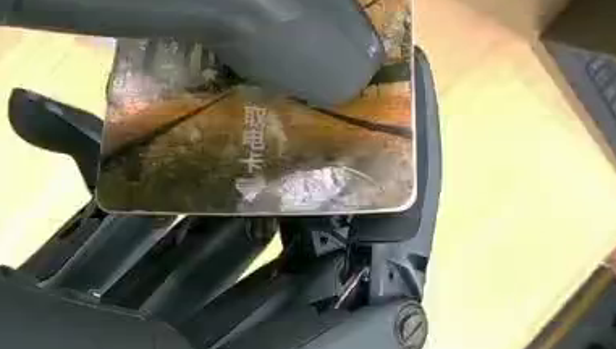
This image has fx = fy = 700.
Could you estimate how far the point at x=236, y=188 is from the camera in centimeters? Answer in JSON.
Answer:
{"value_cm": 11.9}
Could you tell me how far apart the point at x=502, y=170 and the point at x=327, y=202 really are in centimeters? Answer in JSON.
Answer:
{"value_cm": 43.4}
Distance of the point at x=327, y=202 from camera < 20 cm? Answer in JSON.
Answer:
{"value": true}
What distance is the point at x=502, y=170 from the camera at in centimeters? Answer in JSON.
Answer:
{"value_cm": 52.5}
the depth at the point at x=445, y=246 in centimeters? Answer in JSON.
Answer:
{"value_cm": 53.7}
distance camera the point at x=500, y=311
Measure in centimeters. Answer in JSON.
Answer:
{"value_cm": 60.5}
Please identify which of the point at x=23, y=165 and the point at x=288, y=110 is nearest the camera. Answer in JSON.
Answer:
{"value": "point at x=288, y=110"}
